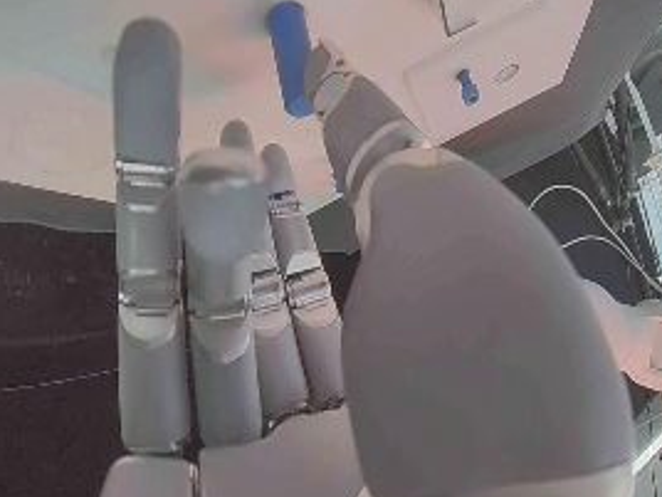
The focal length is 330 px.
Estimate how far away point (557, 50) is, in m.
0.261
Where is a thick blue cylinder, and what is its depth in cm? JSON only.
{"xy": [285, 23], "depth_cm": 12.5}
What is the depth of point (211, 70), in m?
0.152
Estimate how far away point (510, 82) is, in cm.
27.9
